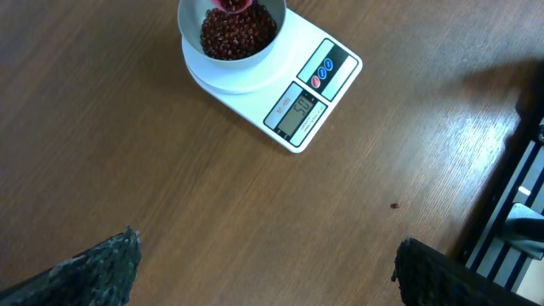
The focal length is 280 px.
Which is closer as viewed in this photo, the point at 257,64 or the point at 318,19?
the point at 257,64

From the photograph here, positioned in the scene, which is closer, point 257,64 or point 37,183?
point 257,64

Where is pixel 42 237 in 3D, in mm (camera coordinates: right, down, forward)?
(-301, 110, 356)

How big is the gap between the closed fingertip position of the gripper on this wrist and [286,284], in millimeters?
272

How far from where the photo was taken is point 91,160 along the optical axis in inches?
14.56

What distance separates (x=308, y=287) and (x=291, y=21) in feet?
1.099

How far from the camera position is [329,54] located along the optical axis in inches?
14.08

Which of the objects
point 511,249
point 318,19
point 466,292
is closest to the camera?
point 466,292

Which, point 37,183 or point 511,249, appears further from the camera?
point 37,183

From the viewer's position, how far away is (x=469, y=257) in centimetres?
31.6

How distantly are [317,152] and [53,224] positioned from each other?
1.174 ft

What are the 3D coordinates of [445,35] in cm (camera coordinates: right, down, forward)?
(23.9, -16.3, 37.8)

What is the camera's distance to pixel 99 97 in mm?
384

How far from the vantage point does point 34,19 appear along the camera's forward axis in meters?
0.408

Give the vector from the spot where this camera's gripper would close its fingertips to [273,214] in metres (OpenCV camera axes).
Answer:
(0.002, 0.044, 0.254)

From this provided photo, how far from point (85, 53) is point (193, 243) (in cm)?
31.4

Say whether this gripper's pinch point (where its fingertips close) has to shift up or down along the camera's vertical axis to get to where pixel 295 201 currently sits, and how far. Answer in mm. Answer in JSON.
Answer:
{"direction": "down", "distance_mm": 27}

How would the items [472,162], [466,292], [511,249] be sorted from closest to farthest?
[466,292]
[511,249]
[472,162]

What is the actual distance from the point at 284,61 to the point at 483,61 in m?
0.272

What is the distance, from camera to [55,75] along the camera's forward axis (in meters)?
0.392

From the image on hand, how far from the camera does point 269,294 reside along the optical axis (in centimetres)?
33.4

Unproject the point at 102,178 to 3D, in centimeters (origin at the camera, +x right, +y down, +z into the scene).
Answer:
(-22.7, 3.3, 36.5)

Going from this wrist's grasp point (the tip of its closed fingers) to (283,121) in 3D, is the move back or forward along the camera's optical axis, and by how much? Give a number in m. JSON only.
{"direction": "forward", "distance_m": 0.252}

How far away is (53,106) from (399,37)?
494 millimetres

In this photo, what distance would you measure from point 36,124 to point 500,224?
2.006ft

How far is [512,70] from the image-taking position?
1.203 ft

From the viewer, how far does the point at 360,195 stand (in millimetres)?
348
